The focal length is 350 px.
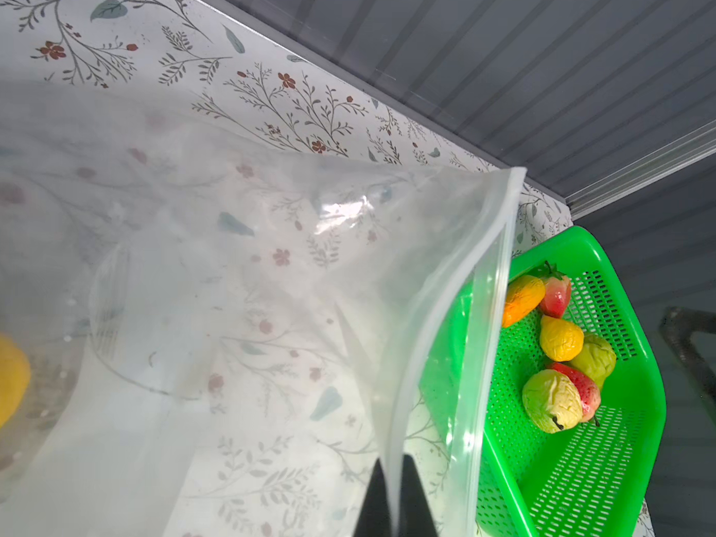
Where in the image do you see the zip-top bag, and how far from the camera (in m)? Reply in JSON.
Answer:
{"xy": [217, 289], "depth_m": 0.280}

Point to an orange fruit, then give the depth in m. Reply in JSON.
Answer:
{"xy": [520, 299], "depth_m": 0.420}

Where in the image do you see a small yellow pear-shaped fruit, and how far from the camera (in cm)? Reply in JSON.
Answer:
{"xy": [561, 336], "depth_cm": 43.8}

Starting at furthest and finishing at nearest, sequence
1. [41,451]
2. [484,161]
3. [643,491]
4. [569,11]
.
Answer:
[484,161] → [569,11] → [643,491] → [41,451]

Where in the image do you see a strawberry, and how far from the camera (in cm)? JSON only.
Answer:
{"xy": [557, 294], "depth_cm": 47.1}

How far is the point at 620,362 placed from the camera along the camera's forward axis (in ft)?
1.564

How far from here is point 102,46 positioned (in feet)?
0.982

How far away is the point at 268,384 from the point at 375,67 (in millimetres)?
404

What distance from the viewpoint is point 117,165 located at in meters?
0.276

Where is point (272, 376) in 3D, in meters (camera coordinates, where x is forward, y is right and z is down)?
(0.279, -0.065, 0.080)

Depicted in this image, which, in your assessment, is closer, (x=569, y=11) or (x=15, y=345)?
(x=15, y=345)

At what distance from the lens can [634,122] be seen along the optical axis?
53.7 centimetres

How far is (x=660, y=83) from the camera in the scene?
0.472 metres

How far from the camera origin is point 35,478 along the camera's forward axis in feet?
0.653

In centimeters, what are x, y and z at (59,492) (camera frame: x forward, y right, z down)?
(20.1, -15.9, 11.3)

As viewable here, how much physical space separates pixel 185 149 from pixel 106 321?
14.0 cm

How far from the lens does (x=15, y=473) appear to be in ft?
0.645

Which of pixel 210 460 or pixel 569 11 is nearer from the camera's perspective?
pixel 210 460

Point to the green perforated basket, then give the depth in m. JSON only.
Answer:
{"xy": [647, 396], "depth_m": 0.445}

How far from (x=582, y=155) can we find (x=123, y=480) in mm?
751

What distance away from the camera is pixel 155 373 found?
0.242 m

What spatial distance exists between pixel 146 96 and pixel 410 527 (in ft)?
1.141

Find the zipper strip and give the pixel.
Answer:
(488, 315)
